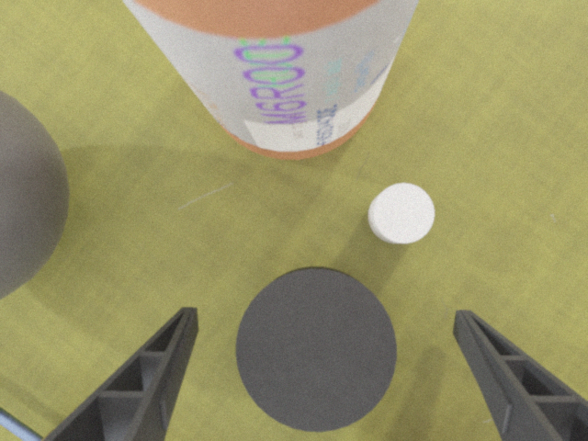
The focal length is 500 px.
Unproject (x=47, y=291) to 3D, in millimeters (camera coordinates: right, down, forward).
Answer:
(-82, 24, 166)

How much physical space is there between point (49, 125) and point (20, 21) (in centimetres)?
3.8

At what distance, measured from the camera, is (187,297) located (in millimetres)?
164

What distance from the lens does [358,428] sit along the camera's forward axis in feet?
0.523

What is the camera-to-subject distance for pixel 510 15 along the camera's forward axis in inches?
6.47

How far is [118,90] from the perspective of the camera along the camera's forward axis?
0.169 meters

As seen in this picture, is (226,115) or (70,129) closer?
(226,115)

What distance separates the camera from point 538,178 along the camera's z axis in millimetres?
161

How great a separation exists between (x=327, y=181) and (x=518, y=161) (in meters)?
0.062

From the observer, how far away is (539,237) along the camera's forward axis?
0.525 feet

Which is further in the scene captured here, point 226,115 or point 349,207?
point 349,207

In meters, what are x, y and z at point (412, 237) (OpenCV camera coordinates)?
(0.035, 0.005, 0.146)

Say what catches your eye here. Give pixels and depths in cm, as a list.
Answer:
- cap [316,349]: 14.1 cm

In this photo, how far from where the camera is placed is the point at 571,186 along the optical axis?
16.1cm

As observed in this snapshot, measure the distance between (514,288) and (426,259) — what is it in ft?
0.096

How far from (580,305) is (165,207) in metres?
0.138

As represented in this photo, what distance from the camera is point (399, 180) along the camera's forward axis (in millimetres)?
163
